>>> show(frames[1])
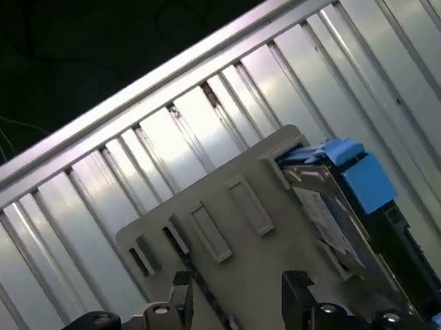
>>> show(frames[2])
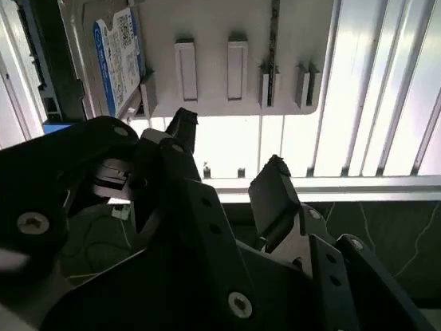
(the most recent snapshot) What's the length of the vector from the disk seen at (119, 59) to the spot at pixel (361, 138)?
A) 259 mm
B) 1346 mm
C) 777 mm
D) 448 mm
A
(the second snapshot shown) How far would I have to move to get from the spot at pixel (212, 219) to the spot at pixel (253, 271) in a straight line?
17 mm
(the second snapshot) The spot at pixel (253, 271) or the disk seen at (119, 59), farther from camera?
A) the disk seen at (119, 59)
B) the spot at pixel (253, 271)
A
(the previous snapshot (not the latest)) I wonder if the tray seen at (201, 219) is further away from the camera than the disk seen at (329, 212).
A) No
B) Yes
B
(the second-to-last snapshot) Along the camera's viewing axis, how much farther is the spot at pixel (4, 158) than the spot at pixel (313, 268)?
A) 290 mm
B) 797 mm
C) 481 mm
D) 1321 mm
B
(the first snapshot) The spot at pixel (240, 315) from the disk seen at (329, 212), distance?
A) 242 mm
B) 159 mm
B
